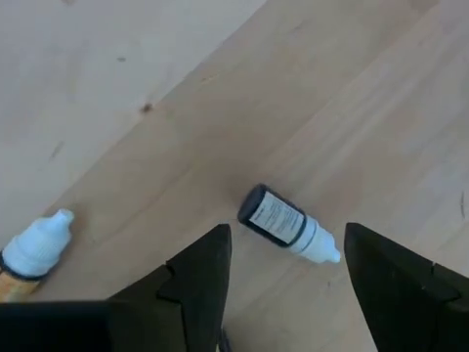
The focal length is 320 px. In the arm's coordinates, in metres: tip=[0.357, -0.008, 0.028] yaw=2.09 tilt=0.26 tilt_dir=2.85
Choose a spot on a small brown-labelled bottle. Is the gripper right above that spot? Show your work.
Small brown-labelled bottle: at (270, 215)
Going straight down, the gripper lands at: (278, 224)
Error right in the image ≈ -0.003 m
Error up in the image ≈ 0.004 m
Image right, in the arm's axes = (cos(yaw), sin(yaw)) = (cos(2.09), sin(2.09)) = (-0.496, 0.868)
Image up, in the arm's axes = (-sin(yaw), cos(yaw)) = (-0.868, -0.496)
Move = error right × image right + error up × image up = -0.003 × (-0.496, 0.868) + 0.004 × (-0.868, -0.496) = (-0.002, -0.005) m
Target = tip + move = (0.357, -0.008) + (-0.002, -0.005) = (0.355, -0.013) m
Distance to move = √((-0.002)² + (-0.005)²) = 0.005 m
Lined up (within 0.02 m)? 0.005 < 0.02, so yes
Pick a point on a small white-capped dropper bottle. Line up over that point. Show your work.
Small white-capped dropper bottle: at (7, 280)
Going straight down, the gripper lands at: (278, 224)
Error right in the image ≈ -0.098 m
Error up in the image ≈ -0.016 m
Image right, in the arm's axes = (cos(yaw), sin(yaw)) = (cos(2.09), sin(2.09)) = (-0.496, 0.868)
Image up, in the arm's axes = (-sin(yaw), cos(yaw)) = (-0.868, -0.496)
Move = error right × image right + error up × image up = -0.098 × (-0.496, 0.868) + (-0.016) × (-0.868, -0.496) = (0.062, -0.077) m
Target = tip + move = (0.357, -0.008) + (0.062, -0.077) = (0.419, -0.085) m
Distance to move = √(0.062² + (-0.077)²) = 0.099 m
Lined up before the move (within 0.02 m)? 0.099 ≥ 0.02, so no
